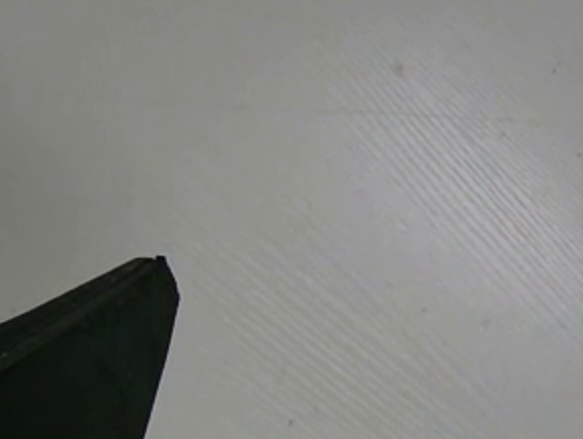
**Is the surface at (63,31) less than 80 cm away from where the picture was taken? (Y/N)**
Y

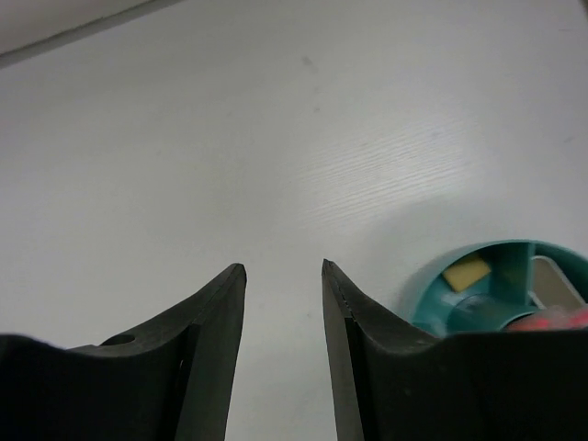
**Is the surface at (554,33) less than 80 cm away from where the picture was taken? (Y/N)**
Y

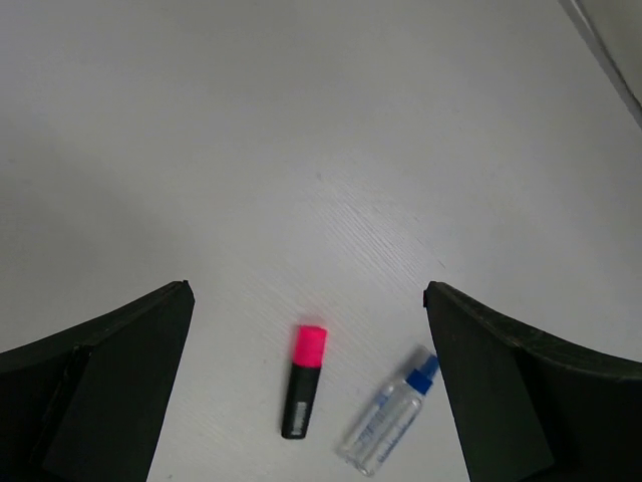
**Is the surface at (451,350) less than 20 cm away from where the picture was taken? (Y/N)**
Y

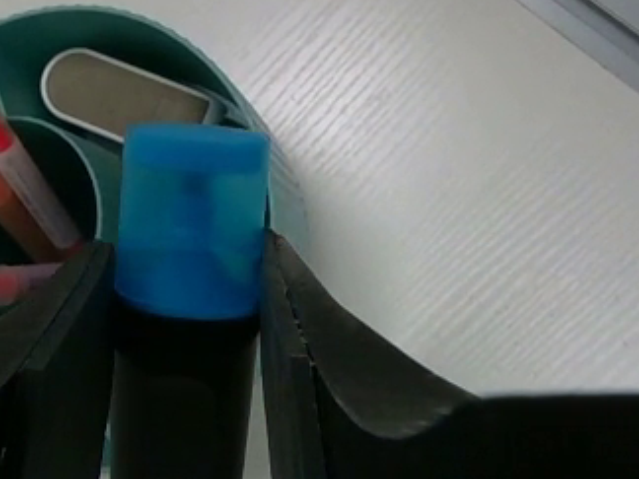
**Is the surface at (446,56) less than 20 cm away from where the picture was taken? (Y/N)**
N

